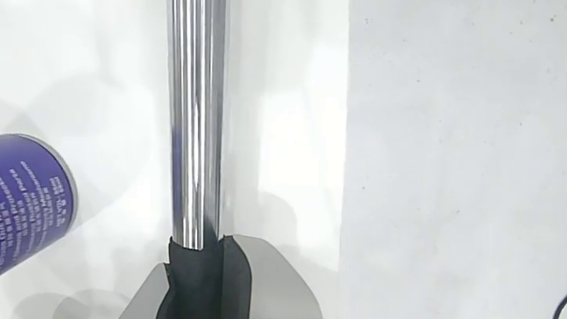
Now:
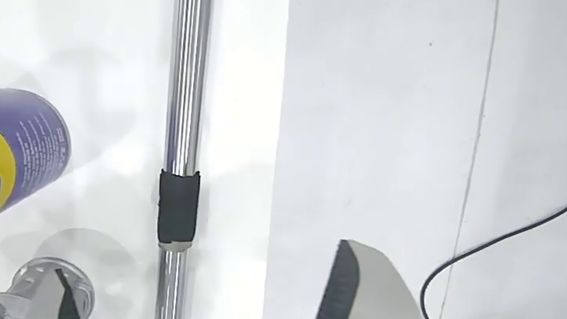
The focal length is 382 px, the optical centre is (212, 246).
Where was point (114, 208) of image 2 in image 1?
[133, 266]
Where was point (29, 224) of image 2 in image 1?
[43, 284]
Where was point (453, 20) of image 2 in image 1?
out of view
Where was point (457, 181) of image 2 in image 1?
out of view
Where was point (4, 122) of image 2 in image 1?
out of view
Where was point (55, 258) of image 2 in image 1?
out of view
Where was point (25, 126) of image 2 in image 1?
out of view
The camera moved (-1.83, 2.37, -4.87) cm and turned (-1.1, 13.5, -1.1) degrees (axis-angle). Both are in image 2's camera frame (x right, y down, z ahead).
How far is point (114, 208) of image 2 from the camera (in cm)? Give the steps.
In image 1: (133, 266)
Lens distortion: small
With the camera's turn undone = (133, 266) rotated by (1.1, -13.5, 1.1) degrees = (32, 257)
Disparity in x = 32 − 114 = -82 px
Pixels from centre = 32 − 212 = -180 px
Depth = (focal length × move right − pixels from centre × move ahead) / disparity = (382 × (-1.83) − (-180) × (-4.87)) / (-82) = (-699.06 − 876.6) / (-82) = -1575.66 / (-82) = 19.2 cm
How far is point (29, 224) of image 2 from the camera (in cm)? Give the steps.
In image 1: (43, 284)
Lens distortion: small
With the camera's turn undone = (43, 284) rotated by (1.1, -13.5, 1.1) degrees = (-80, 277)
Disparity in x = -80 − 29 = -109 px
Pixels from centre = -80 − 212 = -292 px
Depth = (focal length × move right − pixels from centre × move ahead) / disparity = (382 × (-1.83) − (-292) × (-4.87)) / (-109) = (-699.06 − 1422.04) / (-109) = -2121.1 / (-109) = 19.5 cm
